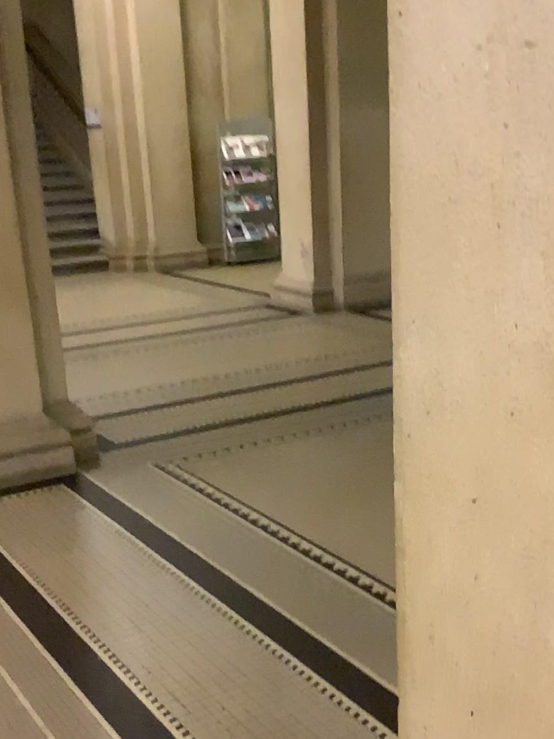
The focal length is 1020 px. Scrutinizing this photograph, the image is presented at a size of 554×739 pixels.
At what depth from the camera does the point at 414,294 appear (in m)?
1.19

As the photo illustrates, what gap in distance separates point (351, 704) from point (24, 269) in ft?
9.20

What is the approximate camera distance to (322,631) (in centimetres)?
320

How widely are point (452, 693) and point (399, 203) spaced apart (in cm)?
61

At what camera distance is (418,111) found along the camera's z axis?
113cm

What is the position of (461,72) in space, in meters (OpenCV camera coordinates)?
(0.19, -0.30, 1.06)

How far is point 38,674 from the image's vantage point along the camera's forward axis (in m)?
3.04

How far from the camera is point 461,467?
1.17 metres

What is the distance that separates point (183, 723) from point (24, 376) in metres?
2.53

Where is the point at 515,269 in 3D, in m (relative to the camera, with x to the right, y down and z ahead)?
(0.24, -0.10, 1.04)

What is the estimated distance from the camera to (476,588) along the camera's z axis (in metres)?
1.18

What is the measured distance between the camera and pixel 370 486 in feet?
14.3

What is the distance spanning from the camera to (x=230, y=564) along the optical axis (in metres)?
3.76

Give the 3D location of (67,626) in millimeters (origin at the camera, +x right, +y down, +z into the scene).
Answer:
(-692, 848, 3335)

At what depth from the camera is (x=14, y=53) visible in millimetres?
4683
